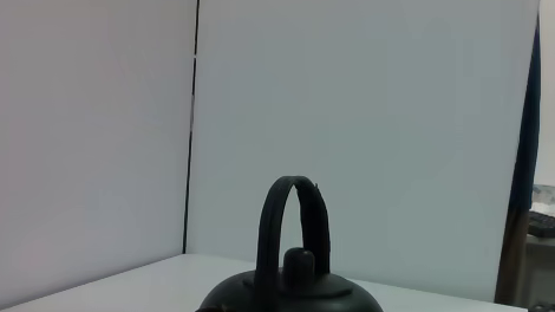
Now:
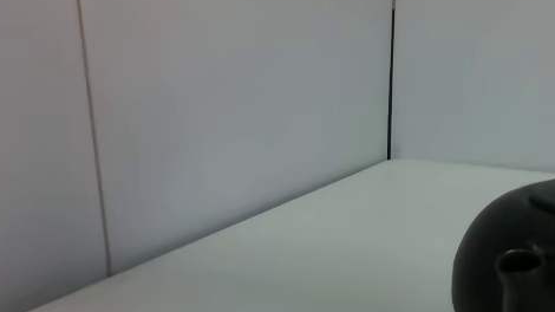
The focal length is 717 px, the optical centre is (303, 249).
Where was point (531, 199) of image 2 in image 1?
[244, 280]
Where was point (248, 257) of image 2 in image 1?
out of view
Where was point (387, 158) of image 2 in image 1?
[182, 253]
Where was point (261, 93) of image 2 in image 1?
[69, 191]
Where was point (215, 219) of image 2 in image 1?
[19, 293]
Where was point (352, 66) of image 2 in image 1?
[154, 174]
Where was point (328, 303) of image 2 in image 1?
out of view
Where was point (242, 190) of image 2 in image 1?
[46, 270]
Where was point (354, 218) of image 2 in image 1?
[144, 298]
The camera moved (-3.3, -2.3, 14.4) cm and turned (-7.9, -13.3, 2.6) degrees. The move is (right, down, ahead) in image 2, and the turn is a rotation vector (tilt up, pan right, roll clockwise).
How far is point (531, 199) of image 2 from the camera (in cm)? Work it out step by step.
Same point in image 1: (244, 280)
Lens distortion: small
Corrected for the turn = (244, 280) rotated by (7.9, 13.3, -2.6) degrees = (411, 179)
Parallax in x = 411 - 531 = -120 px
Pixels from centre = 411 - 303 = 108 px
Depth = (focal length * move right - pixels from centre * move ahead) / parallax = (717 * (-3.3) - 108 * 14.4) / (-120) = (-2366.1 - 1555.2) / (-120) = -3921.3 / (-120) = 32.7 cm
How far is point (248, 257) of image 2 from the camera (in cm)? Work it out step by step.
Same point in image 1: out of view, so can't triangulate
Depth ~ 51.9 cm
